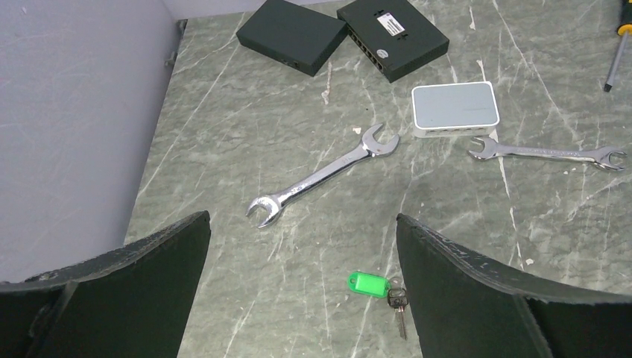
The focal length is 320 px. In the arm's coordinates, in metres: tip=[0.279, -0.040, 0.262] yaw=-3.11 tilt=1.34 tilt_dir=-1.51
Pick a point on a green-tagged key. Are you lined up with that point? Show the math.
Green-tagged key: at (367, 283)
Going straight down, the gripper lands at: (339, 289)
Offset right in the image: about 0.032 m
Offset up in the image: about 0.005 m
Image right, in the arm's axes = (cos(yaw), sin(yaw)) = (cos(-3.11), sin(-3.11)) = (-1.000, -0.032)
Image up, in the arm's axes = (-sin(yaw), cos(yaw)) = (0.032, -1.000)
Move = offset right * image right + offset up * image up = 0.032 * (-1.000, -0.032) + 0.005 * (0.032, -1.000) = (-0.032, -0.006) m
Target = tip + move = (0.279, -0.040) + (-0.032, -0.006) = (0.247, -0.046) m
Length of the move = sqrt((-0.032)^2 + (-0.006)^2) = 0.033 m
Lined up (within 0.02 m)? 0.033 >= 0.02, so no
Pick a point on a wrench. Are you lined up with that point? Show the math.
Wrench: at (595, 156)
Going straight down, the gripper lands at: (339, 289)
Offset right in the image: about 0.312 m
Offset up in the image: about 0.144 m
Image right, in the arm's axes = (cos(yaw), sin(yaw)) = (cos(-3.11), sin(-3.11)) = (-1.000, -0.032)
Image up, in the arm's axes = (-sin(yaw), cos(yaw)) = (0.032, -1.000)
Move = offset right * image right + offset up * image up = 0.312 * (-1.000, -0.032) + 0.144 * (0.032, -1.000) = (-0.307, -0.154) m
Target = tip + move = (0.279, -0.040) + (-0.307, -0.154) = (-0.028, -0.194) m
Length of the move = sqrt((-0.307)^2 + (-0.154)^2) = 0.343 m
Lined up (within 0.02 m)? 0.343 >= 0.02, so no
